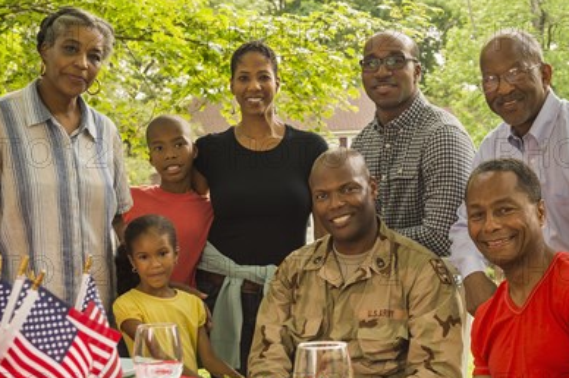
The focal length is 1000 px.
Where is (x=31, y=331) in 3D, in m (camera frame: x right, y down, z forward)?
(-0.48, 0.27, 1.91)

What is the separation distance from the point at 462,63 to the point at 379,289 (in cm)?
1357

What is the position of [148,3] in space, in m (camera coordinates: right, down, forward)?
(-1.05, -1.44, 7.84)

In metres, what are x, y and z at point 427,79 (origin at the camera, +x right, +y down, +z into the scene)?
(2.46, -1.88, 17.05)

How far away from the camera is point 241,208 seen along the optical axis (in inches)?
164

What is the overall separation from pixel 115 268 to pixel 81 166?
0.50m

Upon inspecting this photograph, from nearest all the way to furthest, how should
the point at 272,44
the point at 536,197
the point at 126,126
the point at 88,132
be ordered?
the point at 536,197, the point at 88,132, the point at 272,44, the point at 126,126

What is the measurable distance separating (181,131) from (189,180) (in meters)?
0.23

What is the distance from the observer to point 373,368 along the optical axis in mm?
3283

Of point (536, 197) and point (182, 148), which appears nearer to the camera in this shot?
point (536, 197)

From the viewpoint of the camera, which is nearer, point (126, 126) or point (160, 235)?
point (160, 235)

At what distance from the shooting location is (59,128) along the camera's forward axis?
3884 millimetres

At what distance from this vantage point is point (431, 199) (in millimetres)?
3824

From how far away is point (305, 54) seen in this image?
8.16m

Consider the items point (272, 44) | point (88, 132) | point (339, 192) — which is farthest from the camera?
point (272, 44)

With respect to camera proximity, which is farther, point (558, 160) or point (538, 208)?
point (558, 160)

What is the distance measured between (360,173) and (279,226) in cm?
86

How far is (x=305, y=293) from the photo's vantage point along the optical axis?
3432 mm

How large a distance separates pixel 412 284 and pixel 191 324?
110 centimetres

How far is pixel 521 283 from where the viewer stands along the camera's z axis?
2715 millimetres

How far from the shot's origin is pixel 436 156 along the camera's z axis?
3.88m

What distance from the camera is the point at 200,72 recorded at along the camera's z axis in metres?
8.02

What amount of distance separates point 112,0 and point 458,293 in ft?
16.0
